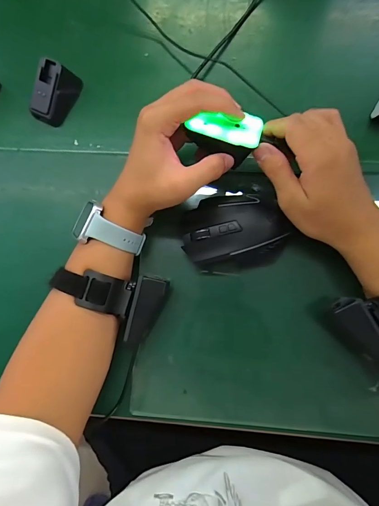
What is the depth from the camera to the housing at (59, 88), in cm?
38.9
